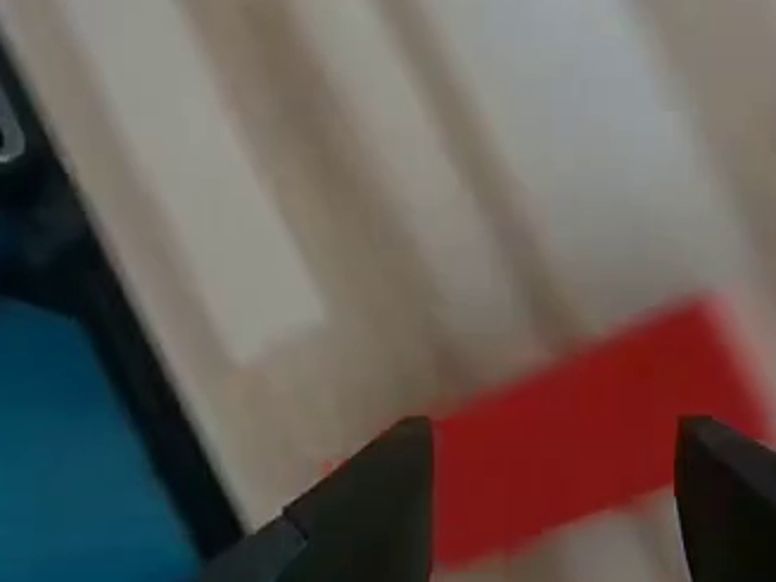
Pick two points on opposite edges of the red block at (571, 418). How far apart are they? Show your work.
Actual span ≈ 2.8 cm
Opposite edges: (548, 370), (613, 508)
Span in pixels = √((613 - 548)² + (508 - 370)²) = 153 px
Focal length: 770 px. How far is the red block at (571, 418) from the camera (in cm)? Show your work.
Depth = focal length × actual span / span in pixels = 770 × 2.8 / 153 = 14.1 cm
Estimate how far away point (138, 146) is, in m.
0.185
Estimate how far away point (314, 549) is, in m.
0.067
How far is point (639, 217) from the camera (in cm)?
13.9
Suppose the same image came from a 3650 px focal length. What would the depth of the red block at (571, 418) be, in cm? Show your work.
Depth = focal length × actual span / span in pixels = 3650 × 2.8 / 153 = 66.8 cm
